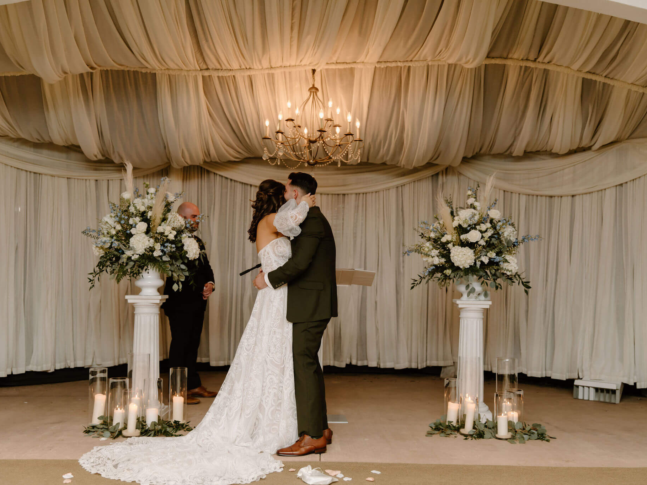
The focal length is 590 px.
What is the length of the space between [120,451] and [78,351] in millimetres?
3321

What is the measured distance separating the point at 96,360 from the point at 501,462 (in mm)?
4875

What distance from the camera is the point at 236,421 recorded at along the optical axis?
13.6ft

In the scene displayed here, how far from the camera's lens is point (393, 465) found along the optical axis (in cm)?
377

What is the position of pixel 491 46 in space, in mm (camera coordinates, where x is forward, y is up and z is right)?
(5209, 1750, 1499)

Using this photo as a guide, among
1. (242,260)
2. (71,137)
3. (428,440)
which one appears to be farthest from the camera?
(242,260)

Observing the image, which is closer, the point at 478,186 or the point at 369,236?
the point at 478,186

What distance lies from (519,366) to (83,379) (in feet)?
16.9

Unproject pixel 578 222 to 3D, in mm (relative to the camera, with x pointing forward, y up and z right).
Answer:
(6657, 223, 2912)

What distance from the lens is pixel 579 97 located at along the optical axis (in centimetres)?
597

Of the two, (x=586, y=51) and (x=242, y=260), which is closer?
(x=586, y=51)

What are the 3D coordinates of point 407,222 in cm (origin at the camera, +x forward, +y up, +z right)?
(755, 25, 108)

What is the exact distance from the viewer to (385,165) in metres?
7.57

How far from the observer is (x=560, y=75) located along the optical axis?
5.95 m

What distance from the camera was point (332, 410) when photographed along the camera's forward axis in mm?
5414

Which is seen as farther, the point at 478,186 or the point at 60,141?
the point at 60,141

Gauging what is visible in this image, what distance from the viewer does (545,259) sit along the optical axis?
22.5 ft

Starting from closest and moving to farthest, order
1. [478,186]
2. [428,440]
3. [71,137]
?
[428,440], [478,186], [71,137]

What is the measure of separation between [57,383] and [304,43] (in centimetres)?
468

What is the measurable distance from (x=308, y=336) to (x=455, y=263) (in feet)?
4.70

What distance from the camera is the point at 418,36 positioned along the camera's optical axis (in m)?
5.00

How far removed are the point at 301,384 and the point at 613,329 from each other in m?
3.92

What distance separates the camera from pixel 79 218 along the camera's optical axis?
23.1 feet
